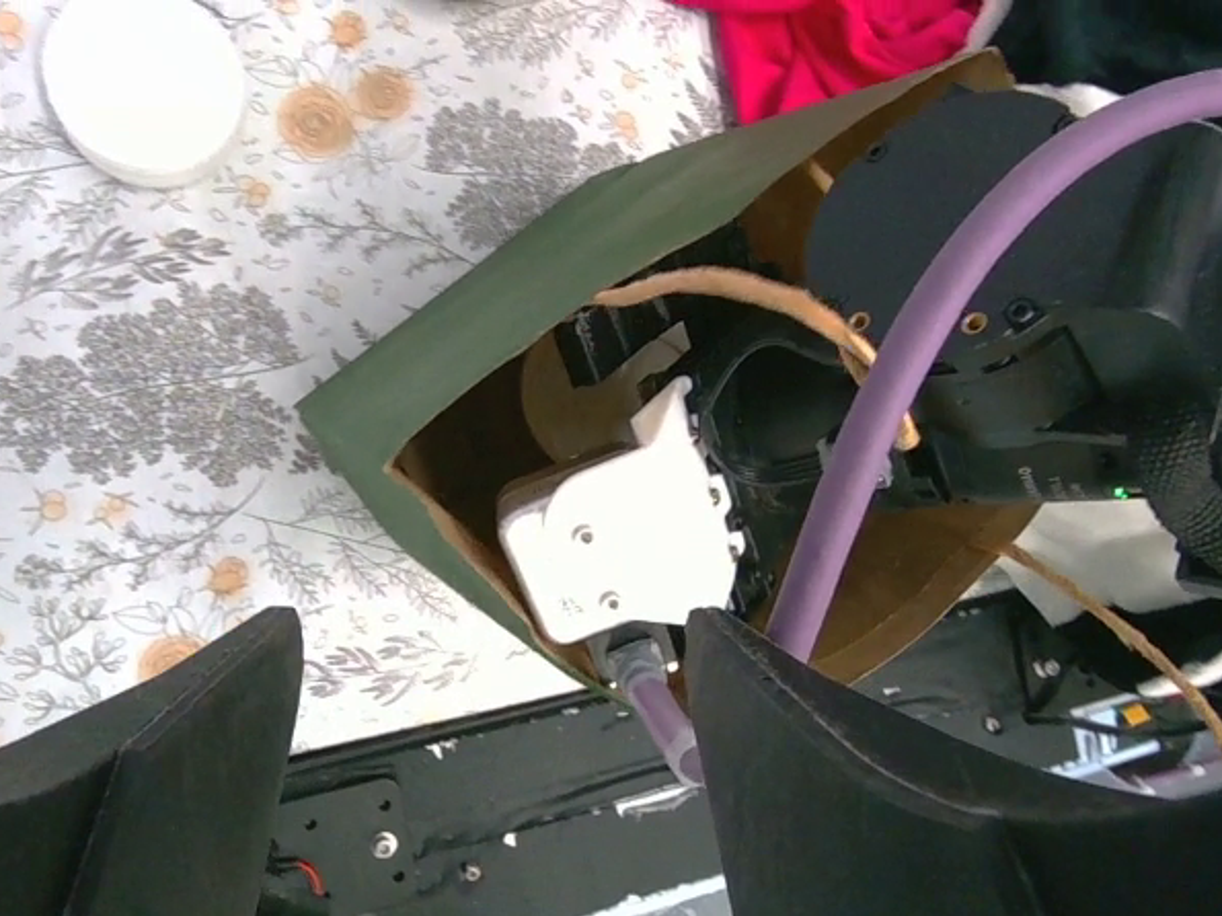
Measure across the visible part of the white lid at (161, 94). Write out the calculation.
True size ≈ 9.2 cm
Edges: (46, 94), (243, 94)
Apparent size = 243 - 46 = 197 px
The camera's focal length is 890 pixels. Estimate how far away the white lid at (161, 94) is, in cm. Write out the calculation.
Depth = focal length · true size / apparent size = 890 · 9.2 / 197 = 41.6 cm
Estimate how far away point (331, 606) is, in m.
0.480
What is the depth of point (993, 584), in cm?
58.0
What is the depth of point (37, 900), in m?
0.065
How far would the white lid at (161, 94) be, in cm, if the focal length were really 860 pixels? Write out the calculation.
Depth = focal length · true size / apparent size = 860 · 9.2 / 197 = 40.2 cm
